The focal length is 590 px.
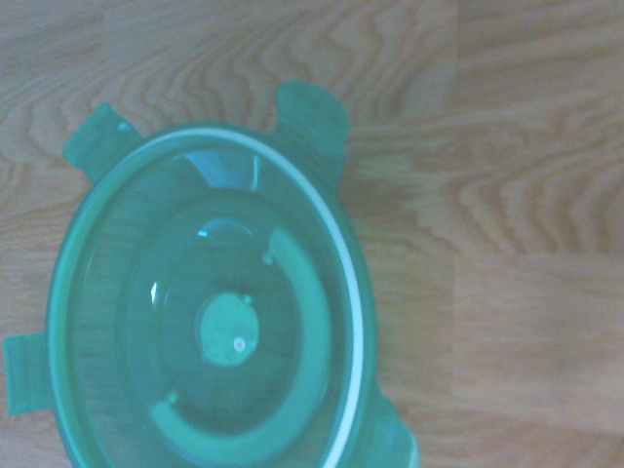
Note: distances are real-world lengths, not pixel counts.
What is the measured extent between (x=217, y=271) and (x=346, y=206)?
6.7 centimetres

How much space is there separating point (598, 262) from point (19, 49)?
351 mm

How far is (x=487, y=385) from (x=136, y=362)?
162 millimetres

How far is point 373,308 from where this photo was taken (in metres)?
0.212

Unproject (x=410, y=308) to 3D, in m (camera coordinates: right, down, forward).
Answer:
(0.037, 0.031, 0.227)

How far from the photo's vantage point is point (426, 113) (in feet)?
0.761

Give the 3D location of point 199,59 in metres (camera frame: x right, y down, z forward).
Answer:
(-0.057, -0.084, 0.295)

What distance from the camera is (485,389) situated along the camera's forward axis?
0.688 feet

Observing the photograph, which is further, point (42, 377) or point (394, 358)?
point (42, 377)

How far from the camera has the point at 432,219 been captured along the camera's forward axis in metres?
0.226

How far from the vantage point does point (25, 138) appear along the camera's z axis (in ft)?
1.183

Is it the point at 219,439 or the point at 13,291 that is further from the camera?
the point at 13,291

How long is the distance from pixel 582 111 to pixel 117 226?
213mm

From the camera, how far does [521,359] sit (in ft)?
0.670

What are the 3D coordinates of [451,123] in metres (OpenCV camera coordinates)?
(0.053, -0.040, 0.226)

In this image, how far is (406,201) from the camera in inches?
9.15

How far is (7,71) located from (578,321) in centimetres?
35.8

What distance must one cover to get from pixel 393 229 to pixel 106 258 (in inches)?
5.97

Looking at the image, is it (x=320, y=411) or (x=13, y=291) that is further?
(x=13, y=291)

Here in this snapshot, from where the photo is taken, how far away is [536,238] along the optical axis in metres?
0.206

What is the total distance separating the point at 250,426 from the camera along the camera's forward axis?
0.242 metres
